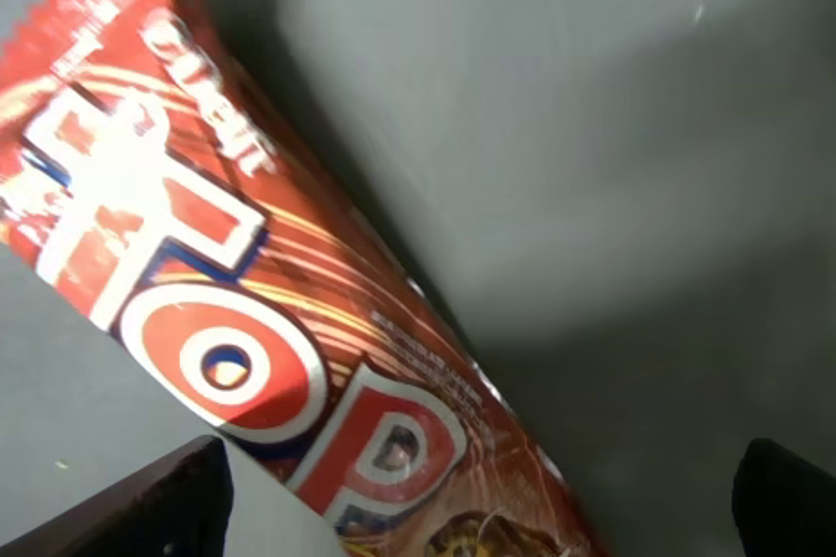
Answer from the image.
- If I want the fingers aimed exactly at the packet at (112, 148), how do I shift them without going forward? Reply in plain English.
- Correction is 5.3 centimeters to the left and 5.0 centimeters up.
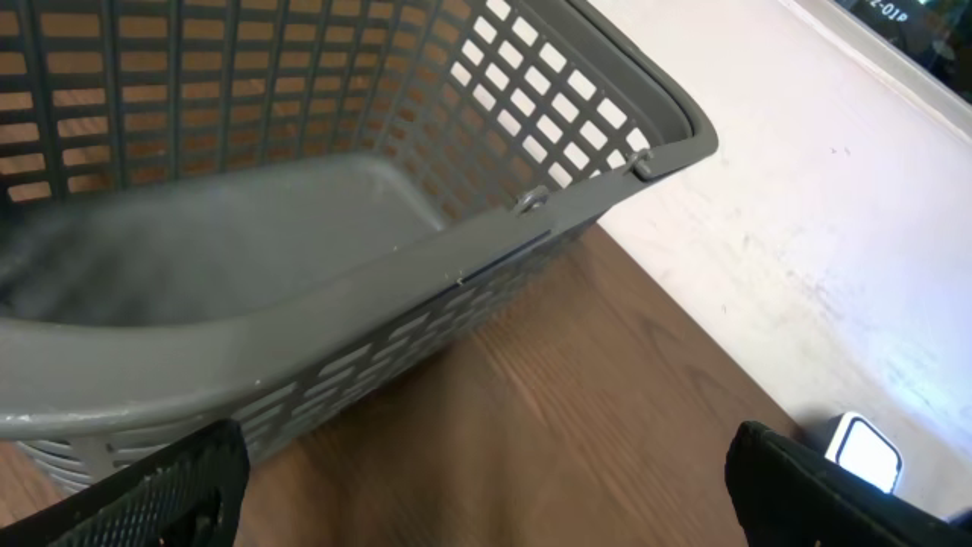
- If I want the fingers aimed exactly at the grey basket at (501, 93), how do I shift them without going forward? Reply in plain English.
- Correction is 1.1 centimeters to the right and 2.4 centimeters up.
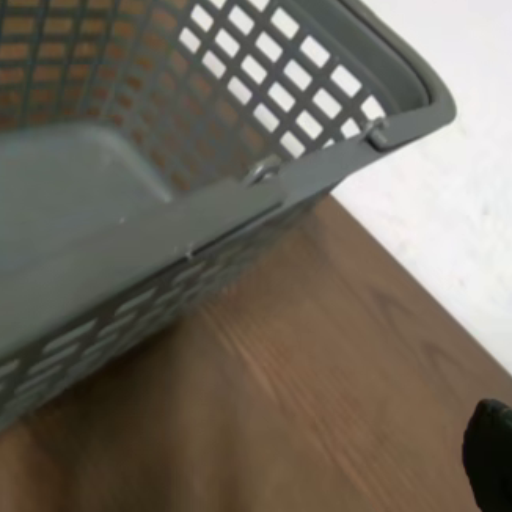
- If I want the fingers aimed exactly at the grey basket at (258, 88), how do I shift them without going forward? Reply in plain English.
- Correction is 3.3 centimeters to the right and 0.4 centimeters up.
